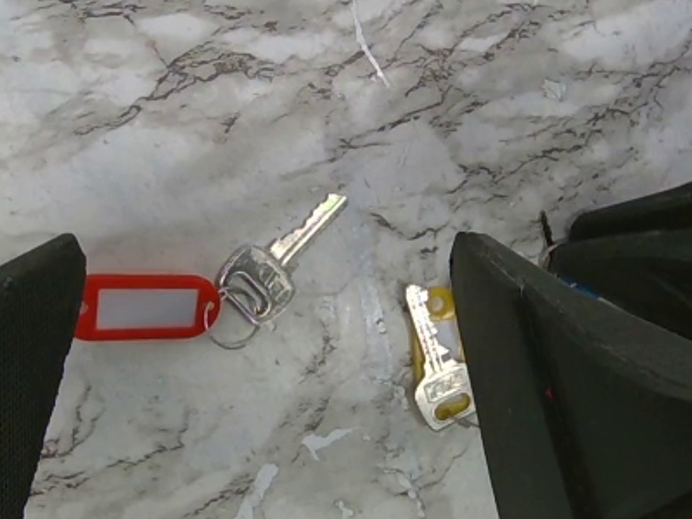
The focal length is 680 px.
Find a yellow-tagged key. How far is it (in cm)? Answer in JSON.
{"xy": [436, 364], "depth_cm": 24.0}
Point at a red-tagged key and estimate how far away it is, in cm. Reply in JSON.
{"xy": [147, 307], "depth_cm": 20.8}
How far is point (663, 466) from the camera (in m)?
0.065
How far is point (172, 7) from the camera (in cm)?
21.9
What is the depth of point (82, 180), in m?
0.207
